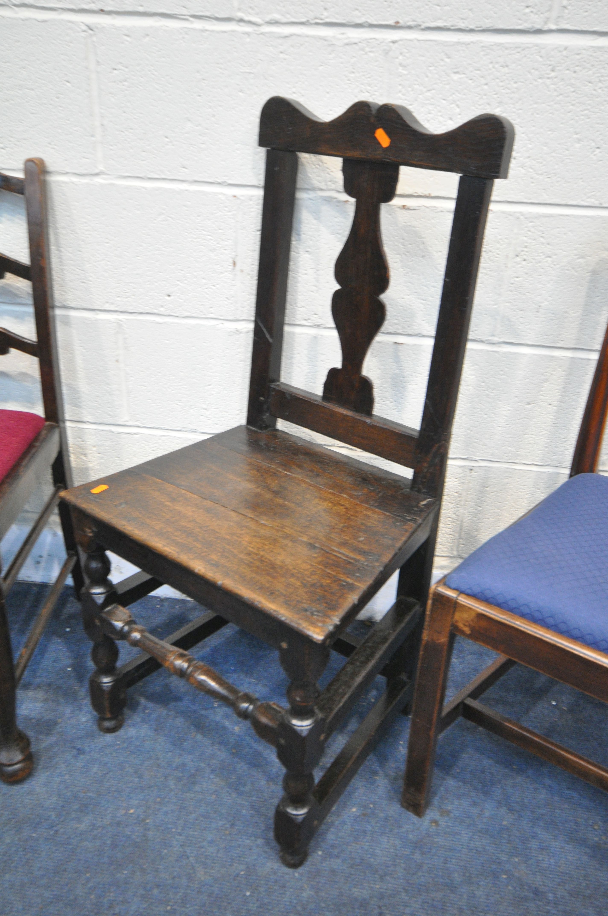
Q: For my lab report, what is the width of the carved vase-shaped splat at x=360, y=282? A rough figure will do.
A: 8 cm
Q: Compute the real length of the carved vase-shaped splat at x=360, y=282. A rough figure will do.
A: 39 cm
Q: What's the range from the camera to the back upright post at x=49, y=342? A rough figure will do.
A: 160 cm
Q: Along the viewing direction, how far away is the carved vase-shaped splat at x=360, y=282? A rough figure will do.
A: 139 cm
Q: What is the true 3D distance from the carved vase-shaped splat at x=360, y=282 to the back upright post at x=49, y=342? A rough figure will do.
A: 60 cm
